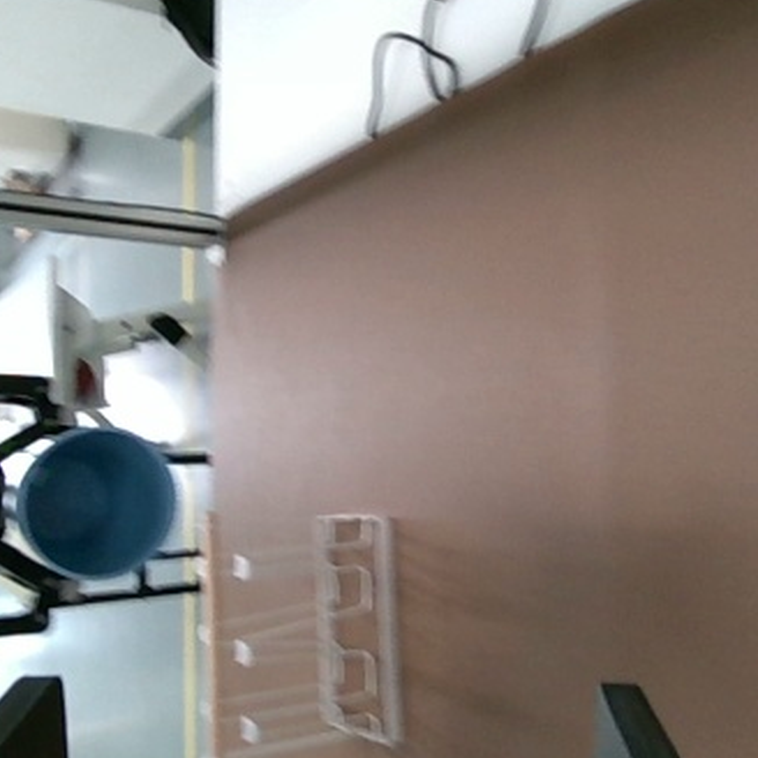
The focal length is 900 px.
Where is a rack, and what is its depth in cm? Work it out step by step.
Pixel: (345, 625)
Edge pixels: (295, 547), (307, 746)
Apparent size = √((307 - 295)² + (746 - 547)²) = 199 px
Physical size ≈ 22.9 cm
Distance = focal length · physical size / apparent size = 900 · 22.9 / 199 = 103.6 cm
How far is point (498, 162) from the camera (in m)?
0.809
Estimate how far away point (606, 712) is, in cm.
13.7
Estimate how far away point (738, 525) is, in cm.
58.9
